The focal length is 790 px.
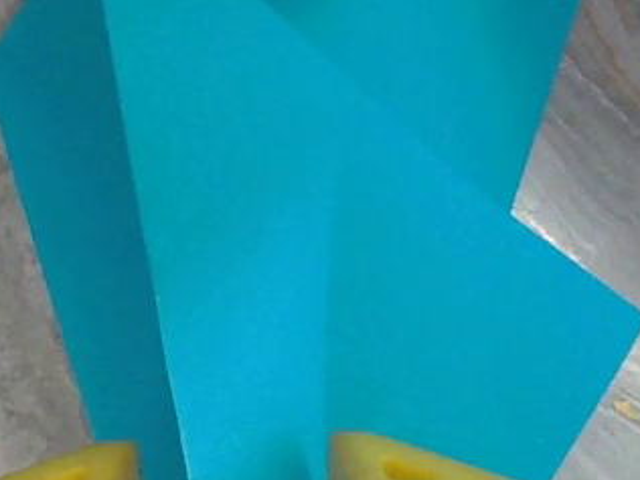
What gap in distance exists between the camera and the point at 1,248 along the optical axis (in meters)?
0.128

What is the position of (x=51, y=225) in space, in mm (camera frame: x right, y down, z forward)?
(-45, -2, 128)

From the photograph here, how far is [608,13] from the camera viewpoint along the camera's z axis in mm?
166

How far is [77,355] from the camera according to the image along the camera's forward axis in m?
0.124

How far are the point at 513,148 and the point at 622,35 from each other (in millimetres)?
40

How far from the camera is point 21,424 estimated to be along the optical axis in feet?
0.398

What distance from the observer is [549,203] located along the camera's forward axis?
0.494 feet

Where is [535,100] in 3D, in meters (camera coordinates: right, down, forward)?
(0.040, -0.027, 0.153)

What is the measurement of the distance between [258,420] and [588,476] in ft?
0.200

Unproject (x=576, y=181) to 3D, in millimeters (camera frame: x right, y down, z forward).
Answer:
(47, -11, 153)

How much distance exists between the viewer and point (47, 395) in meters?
0.123

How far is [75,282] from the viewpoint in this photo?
0.414 ft

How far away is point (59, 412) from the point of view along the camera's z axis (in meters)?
0.123

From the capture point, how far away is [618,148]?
157 millimetres
